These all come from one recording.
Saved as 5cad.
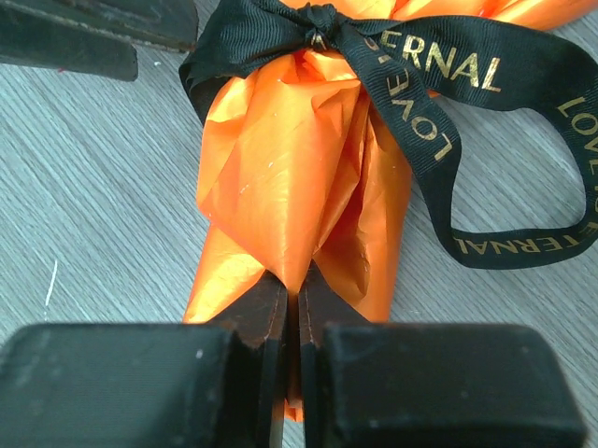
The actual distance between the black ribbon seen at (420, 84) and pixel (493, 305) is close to 10.2cm.
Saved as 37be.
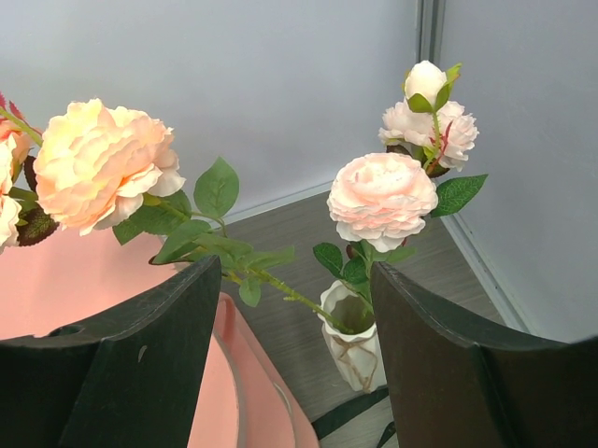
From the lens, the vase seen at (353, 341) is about 36.8cm away.
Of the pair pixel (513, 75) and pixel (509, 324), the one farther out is pixel (509, 324).
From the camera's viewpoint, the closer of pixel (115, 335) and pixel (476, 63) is pixel (115, 335).
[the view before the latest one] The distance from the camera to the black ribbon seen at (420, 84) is 12.6cm.
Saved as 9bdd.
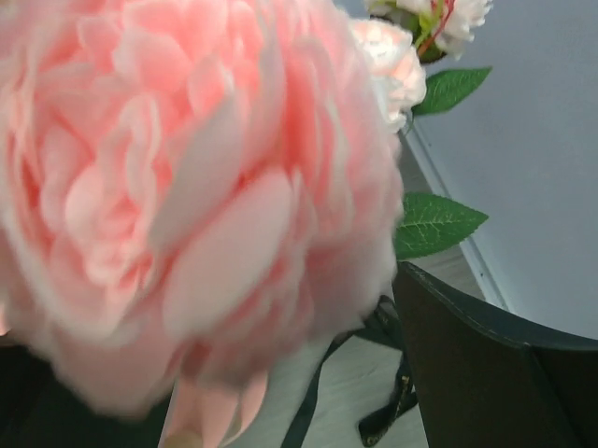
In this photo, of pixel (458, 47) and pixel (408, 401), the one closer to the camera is pixel (458, 47).
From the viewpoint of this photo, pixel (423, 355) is 11.3cm away.
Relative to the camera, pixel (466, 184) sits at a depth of 57.4cm.
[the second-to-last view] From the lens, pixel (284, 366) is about 59.8cm away.
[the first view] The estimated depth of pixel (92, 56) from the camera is 13.6cm.
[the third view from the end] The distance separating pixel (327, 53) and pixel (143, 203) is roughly 11.7cm.
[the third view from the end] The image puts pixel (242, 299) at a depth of 9.8cm.
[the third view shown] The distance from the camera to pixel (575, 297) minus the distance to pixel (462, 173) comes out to -15.8cm.
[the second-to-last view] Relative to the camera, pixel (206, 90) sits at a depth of 59.9cm.
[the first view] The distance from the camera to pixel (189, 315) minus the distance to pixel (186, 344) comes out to 10.2cm.
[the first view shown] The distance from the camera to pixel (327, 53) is 11.6cm.
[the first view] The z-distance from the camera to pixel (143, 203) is 18.1cm.
